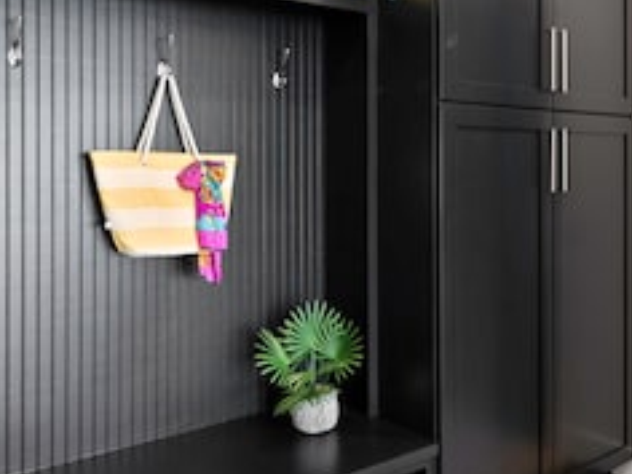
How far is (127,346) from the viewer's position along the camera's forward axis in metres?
2.13

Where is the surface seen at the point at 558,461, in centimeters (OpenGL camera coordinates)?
(85, -76, -252)

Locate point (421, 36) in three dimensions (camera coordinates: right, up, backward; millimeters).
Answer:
(324, 608, -2078)

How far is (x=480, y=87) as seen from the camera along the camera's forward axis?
2148 mm

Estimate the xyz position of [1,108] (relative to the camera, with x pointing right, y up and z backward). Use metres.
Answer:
(-0.79, 0.34, -1.87)

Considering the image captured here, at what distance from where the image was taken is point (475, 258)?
220cm

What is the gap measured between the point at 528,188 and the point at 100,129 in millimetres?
1341

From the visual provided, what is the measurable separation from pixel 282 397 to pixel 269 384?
6cm

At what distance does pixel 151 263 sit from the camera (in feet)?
7.06

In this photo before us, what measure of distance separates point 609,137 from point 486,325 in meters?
0.94

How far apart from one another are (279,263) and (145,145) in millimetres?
607

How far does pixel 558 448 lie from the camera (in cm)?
252

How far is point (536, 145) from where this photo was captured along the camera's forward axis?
7.66ft

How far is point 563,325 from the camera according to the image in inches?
97.9

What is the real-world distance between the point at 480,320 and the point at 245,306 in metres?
0.74

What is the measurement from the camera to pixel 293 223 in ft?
7.90

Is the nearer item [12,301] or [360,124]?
[12,301]

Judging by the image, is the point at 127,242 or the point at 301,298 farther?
the point at 301,298

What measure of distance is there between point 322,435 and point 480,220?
80cm

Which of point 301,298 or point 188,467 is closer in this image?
point 188,467

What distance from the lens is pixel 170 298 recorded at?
7.21ft
